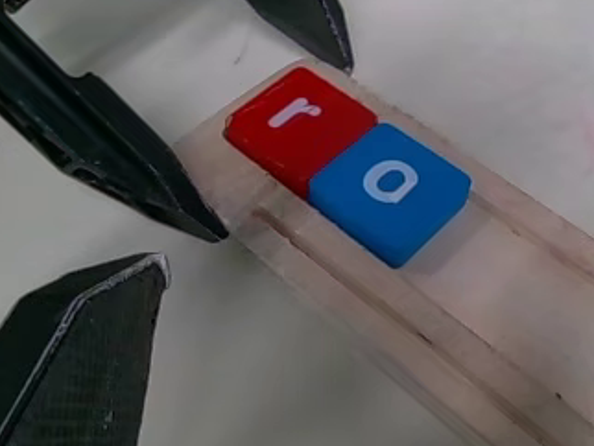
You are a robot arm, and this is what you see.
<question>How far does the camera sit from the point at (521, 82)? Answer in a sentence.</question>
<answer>The depth at the point at (521, 82) is 21.6 cm.</answer>
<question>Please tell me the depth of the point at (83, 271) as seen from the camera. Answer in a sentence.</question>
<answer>The point at (83, 271) appears at a camera distance of 9.5 cm.</answer>
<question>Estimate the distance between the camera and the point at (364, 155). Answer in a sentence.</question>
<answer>In this image, the depth of the point at (364, 155) is roughly 18.4 cm.</answer>
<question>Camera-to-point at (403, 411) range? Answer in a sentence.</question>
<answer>Looking through the camera, the point at (403, 411) is about 16.1 cm away.</answer>
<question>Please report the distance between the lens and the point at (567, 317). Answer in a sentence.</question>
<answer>The distance between the camera and the point at (567, 317) comes out to 16.9 cm.</answer>
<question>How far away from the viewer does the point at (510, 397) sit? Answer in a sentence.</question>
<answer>The camera sees the point at (510, 397) at a depth of 15.9 cm.</answer>
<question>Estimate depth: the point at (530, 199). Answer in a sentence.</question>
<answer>Looking through the camera, the point at (530, 199) is about 19.0 cm away.</answer>
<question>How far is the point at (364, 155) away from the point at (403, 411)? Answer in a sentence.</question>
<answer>The 3D distance between the point at (364, 155) and the point at (403, 411) comes to 6.4 cm.</answer>
